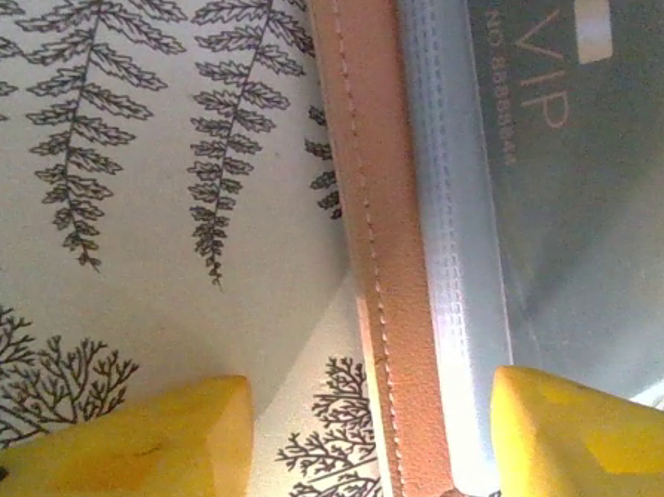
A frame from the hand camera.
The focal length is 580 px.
To come in line with the gripper, the fern-print cloth near 110,202 has to travel across the image to the right.
Which way the grey card moves to reach the fern-print cloth near 110,202, left or right in the image: left.
The vertical direction in the picture that takes the grey card to the fern-print cloth near 110,202 is down.
